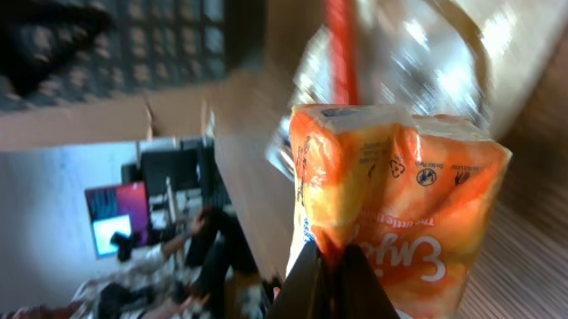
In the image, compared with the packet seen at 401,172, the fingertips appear lower.
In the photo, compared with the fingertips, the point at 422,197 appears higher.
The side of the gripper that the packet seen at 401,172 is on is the right.
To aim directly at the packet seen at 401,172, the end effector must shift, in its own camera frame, up.
